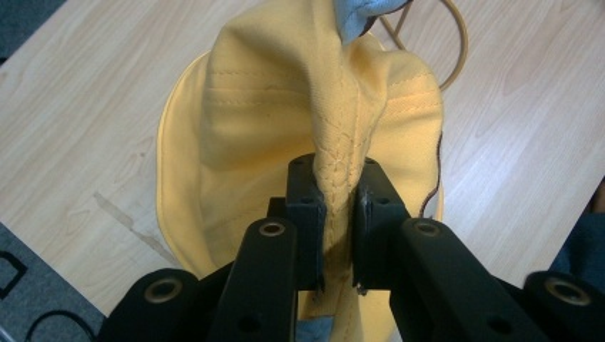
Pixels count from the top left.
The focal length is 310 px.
How far apart are point (467, 97) and point (457, 157) in real space, point to point? Answer: 69 millimeters
Point to the fabric ridge, then give the depth in mm. Answer: (336, 177), 88 millimeters
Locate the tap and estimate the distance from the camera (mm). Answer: I can't tell, because I don't see any tap.
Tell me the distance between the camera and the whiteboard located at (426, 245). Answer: This image doesn't seem to have a whiteboard in it.
